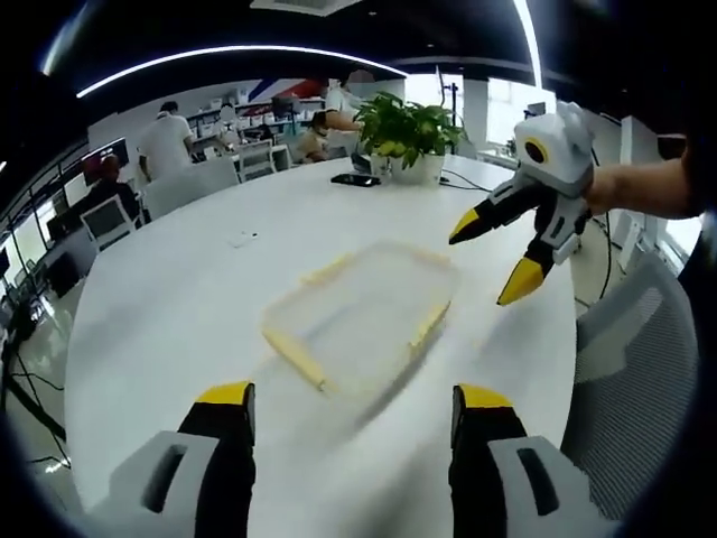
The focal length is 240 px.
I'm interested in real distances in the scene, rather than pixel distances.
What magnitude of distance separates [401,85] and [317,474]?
693.4 cm

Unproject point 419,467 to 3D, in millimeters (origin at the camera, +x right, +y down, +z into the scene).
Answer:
(49, 146, 134)

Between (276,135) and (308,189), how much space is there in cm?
472.5

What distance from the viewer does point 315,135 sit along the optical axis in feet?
7.396

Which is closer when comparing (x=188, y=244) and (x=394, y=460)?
(x=394, y=460)

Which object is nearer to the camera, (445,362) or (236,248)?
(445,362)

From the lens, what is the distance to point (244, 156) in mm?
2574

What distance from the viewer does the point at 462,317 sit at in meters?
0.263

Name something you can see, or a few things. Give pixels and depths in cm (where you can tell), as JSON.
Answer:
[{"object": "dark phone", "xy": [350, 179], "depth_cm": 75.6}, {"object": "white round table", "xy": [167, 304], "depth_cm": 28.5}, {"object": "food container", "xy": [362, 317]}, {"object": "potted plant", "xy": [402, 122], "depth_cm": 62.4}]

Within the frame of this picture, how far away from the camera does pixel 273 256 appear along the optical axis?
0.384 metres

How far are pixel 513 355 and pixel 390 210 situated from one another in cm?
42.3

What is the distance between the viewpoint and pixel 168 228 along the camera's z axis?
1.842 ft

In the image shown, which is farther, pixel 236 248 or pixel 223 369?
pixel 236 248

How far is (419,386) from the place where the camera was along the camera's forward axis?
19.6 cm

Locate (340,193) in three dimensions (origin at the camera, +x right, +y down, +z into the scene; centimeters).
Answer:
(-4.5, -24.4, 66.3)

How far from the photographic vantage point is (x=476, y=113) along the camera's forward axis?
381.7cm

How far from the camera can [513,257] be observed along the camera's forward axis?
1.225 feet

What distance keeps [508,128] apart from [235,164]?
510.9 centimetres
